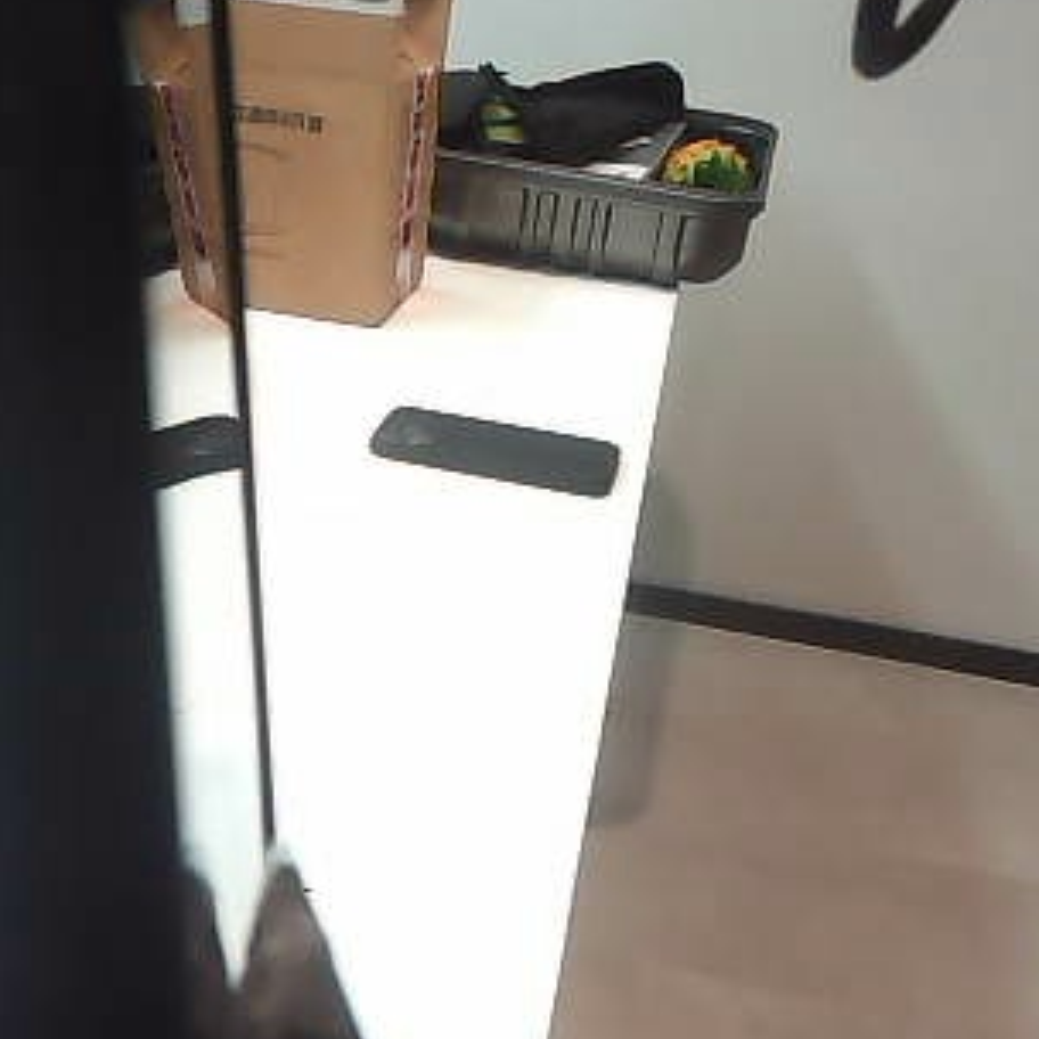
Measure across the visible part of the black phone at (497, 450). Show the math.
Real size ≈ 16.6 cm
Opposite edges: (376, 428), (615, 472)
Size in pixels = √((615 − 376)² + (472 − 428)²) = 243 px
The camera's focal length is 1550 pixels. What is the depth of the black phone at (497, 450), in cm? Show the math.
Distance = focal length × real size / size in pixels = 1550 × 16.6 / 243 = 105.9 cm
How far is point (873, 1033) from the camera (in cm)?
159.5
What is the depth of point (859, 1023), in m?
1.605
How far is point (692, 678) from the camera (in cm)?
225.0
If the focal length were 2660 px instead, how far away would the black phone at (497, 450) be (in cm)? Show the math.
Distance = focal length × real size / size in pixels = 2660 × 16.6 / 243 = 181.7 cm
